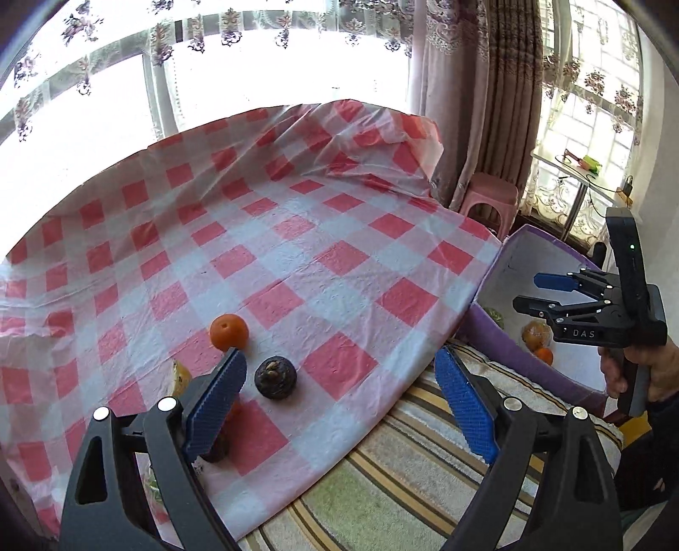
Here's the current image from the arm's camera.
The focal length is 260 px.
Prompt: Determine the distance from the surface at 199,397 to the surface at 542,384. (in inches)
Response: Roughly 13.0 inches.

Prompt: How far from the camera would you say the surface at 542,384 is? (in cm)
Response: Roughly 22.1 centimeters.

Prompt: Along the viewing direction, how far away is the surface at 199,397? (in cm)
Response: Roughly 7.2 centimeters.

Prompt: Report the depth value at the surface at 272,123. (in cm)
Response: Roughly 54.9 centimeters.

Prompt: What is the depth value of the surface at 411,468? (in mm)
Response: Roughly 156 millimeters.

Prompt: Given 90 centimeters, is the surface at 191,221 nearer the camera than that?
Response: Yep.

